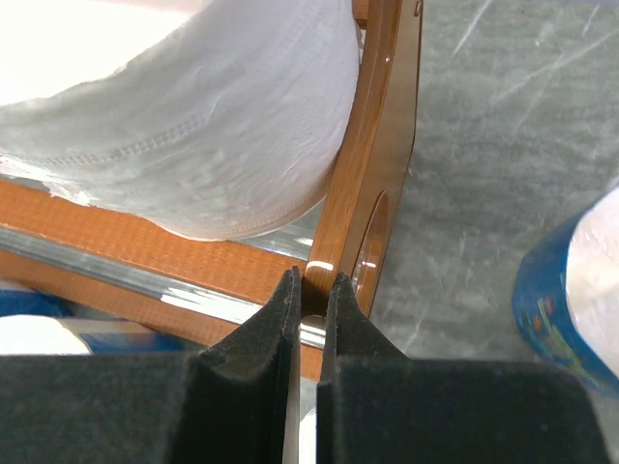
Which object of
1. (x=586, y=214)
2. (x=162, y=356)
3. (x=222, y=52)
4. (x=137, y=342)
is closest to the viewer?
(x=162, y=356)

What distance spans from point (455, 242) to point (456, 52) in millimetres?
158

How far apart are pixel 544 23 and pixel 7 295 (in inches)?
17.67

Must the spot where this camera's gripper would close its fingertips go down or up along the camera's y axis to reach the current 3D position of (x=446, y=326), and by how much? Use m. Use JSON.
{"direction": "down", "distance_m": 0.048}

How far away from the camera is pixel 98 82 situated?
7.7cm

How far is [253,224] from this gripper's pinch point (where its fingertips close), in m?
0.031

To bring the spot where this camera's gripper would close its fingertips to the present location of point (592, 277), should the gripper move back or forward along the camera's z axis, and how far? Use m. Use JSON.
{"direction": "forward", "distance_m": 0.033}

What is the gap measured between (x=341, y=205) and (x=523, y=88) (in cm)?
25.4

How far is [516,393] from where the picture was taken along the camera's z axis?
3.1 cm

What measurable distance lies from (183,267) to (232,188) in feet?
0.181

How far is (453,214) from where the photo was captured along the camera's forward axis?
0.996 ft

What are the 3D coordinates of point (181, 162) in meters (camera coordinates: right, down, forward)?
(-0.031, -0.017, 0.105)

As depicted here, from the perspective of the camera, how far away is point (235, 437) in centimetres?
4.7

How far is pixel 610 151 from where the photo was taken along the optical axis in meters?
0.289

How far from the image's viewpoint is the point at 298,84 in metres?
0.106

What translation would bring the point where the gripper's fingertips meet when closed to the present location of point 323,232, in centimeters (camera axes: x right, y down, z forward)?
(0.1, -1.8, -0.9)

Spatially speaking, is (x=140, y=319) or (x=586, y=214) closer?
(x=586, y=214)

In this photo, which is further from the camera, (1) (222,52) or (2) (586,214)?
(2) (586,214)

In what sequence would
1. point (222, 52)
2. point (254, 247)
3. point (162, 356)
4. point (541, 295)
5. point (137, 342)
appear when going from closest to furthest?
1. point (162, 356)
2. point (222, 52)
3. point (254, 247)
4. point (541, 295)
5. point (137, 342)

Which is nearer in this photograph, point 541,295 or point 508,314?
point 541,295

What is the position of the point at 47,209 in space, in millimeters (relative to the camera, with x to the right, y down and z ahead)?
(-109, -10, 182)

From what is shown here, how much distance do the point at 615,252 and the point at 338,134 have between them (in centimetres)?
14.3

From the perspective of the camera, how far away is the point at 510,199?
297 mm

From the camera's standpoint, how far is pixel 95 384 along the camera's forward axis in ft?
0.110

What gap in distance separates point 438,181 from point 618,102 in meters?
0.145

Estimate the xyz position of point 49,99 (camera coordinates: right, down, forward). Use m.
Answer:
(-0.047, -0.024, 0.079)

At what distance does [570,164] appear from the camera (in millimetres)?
293
